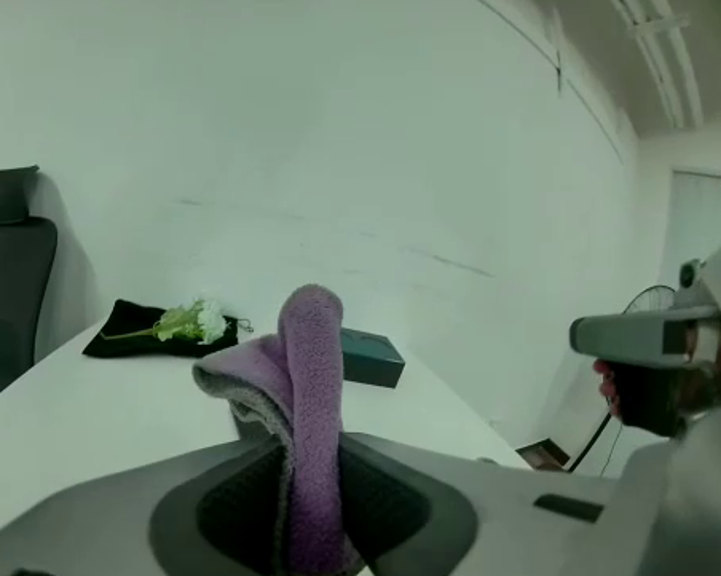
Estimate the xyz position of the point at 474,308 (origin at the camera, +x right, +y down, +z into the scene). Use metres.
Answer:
(0.426, 0.070, 0.890)

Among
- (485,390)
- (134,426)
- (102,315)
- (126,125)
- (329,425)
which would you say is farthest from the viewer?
(485,390)

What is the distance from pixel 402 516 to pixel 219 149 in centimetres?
69.3

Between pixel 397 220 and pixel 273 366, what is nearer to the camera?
pixel 273 366

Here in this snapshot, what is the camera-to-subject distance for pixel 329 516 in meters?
0.074

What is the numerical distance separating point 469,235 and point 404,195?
27.8 centimetres

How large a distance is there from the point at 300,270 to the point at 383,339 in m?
0.286

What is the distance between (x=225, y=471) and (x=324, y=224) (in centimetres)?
61.8

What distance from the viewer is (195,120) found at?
44.8 cm

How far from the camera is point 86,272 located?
0.399m

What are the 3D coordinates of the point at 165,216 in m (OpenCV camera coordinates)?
(-0.470, -0.196, 0.470)

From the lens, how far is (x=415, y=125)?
652mm

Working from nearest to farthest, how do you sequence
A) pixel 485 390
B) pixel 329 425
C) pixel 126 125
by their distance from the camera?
pixel 329 425, pixel 126 125, pixel 485 390

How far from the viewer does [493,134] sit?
751mm

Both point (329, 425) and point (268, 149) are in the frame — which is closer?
point (329, 425)

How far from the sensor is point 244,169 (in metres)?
0.524

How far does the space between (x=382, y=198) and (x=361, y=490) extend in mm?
681

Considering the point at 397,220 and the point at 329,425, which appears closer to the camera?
the point at 329,425

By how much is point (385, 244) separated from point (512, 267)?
1.878 feet

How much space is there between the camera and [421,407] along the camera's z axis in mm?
486

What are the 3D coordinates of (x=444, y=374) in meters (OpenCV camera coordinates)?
(0.338, 0.328, 0.916)

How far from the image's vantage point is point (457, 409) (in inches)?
20.39

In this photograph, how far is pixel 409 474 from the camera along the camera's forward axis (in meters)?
0.066
